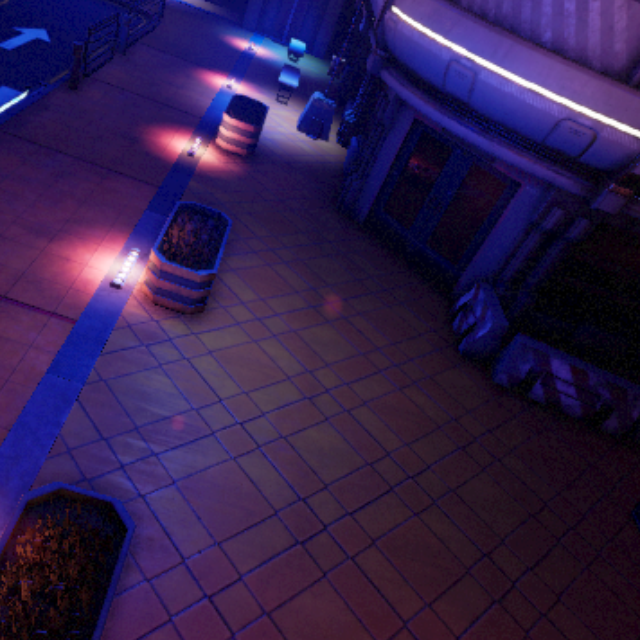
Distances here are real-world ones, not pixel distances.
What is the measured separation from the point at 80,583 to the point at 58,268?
18.5ft

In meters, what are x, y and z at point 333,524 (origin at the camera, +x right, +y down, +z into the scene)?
(0.14, 2.48, 6.81)

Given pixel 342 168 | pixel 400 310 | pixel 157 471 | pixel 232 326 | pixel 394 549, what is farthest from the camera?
pixel 342 168

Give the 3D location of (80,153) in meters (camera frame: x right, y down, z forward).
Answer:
(-5.07, -3.45, 11.83)

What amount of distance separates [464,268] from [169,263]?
6.88 metres

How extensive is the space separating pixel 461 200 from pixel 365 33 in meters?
7.26

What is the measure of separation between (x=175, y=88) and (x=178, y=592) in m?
15.5

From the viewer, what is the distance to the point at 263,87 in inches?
820

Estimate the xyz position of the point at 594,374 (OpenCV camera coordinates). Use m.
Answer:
(4.67, 1.02, 10.67)

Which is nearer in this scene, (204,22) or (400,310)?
(400,310)

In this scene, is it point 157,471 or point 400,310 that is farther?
point 400,310

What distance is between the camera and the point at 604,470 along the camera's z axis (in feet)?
32.9

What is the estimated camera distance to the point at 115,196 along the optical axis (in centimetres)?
1099

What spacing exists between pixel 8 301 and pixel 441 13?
28.7ft

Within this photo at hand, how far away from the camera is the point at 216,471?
264 inches

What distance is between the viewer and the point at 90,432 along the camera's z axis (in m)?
6.41

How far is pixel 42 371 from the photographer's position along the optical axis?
684 centimetres

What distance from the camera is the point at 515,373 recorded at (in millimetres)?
10762

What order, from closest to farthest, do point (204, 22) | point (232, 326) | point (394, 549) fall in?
point (394, 549) < point (232, 326) < point (204, 22)

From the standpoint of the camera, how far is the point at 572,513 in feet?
28.9

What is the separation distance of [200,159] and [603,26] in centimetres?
817

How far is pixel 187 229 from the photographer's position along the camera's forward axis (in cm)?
930
